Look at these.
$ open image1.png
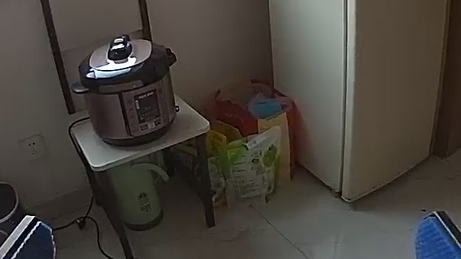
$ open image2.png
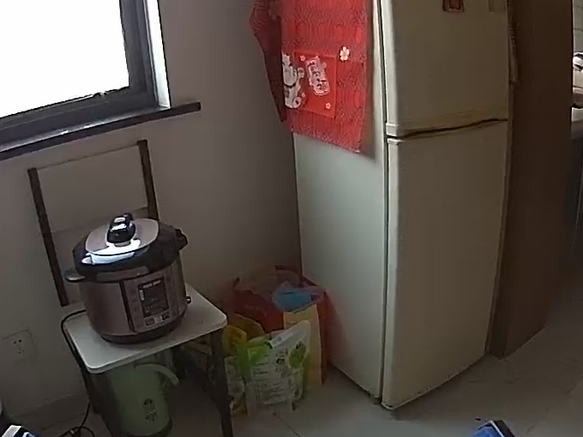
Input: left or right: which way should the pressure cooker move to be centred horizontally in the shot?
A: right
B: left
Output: A
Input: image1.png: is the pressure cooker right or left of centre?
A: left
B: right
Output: A
